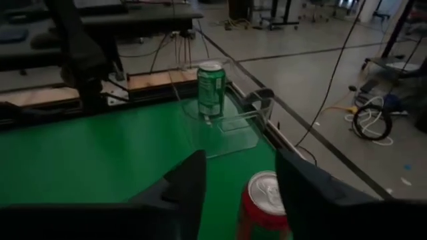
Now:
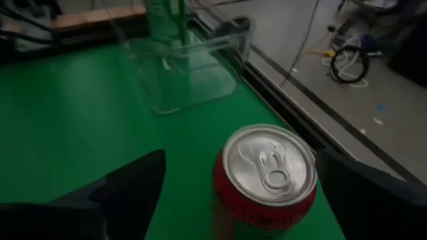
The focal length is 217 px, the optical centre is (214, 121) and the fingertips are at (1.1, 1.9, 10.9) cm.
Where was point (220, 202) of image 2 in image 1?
[244, 215]
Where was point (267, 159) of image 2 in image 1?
[272, 190]
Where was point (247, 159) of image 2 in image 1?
[261, 189]
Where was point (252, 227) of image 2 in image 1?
[261, 229]
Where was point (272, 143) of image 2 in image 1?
[275, 182]
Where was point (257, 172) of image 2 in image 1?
[266, 196]
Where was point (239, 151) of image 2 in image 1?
[257, 184]
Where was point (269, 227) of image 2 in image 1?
[271, 228]
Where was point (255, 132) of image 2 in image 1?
[266, 175]
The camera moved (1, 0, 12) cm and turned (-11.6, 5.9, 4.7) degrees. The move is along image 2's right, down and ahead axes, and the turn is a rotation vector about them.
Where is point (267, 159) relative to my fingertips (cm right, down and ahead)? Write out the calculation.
In image 1: (272, 190)
Lens distortion: small, but there's too little parallax to triangulate reliably
Depth ~ 12.4 cm
Right of the camera = (x - centre x) * depth / focal length = (267 - 214) * 12.4 / 217 = 3.0 cm
Down from the camera = (y - centre y) * depth / focal length = (159 - 121) * 12.4 / 217 = 2.2 cm
From the fingertips = (right, down, depth) - fingertips = (3.0, 2.2, 12.4) - (1.1, 1.9, 10.9) = (1.9, 0.3, 1.5) cm
Between the fingers? maybe
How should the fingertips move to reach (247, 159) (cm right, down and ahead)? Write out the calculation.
In image 1: (261, 189)
Lens distortion: small, but there's too little parallax to triangulate reliably
Depth ~ 12.4 cm
Right of the camera = (x - centre x) * depth / focal length = (247 - 214) * 12.4 / 217 = 1.9 cm
Down from the camera = (y - centre y) * depth / focal length = (159 - 121) * 12.4 / 217 = 2.2 cm
From the fingertips = (right, down, depth) - fingertips = (1.9, 2.2, 12.4) - (1.1, 1.9, 10.9) = (0.8, 0.3, 1.5) cm
Between the fingers? maybe
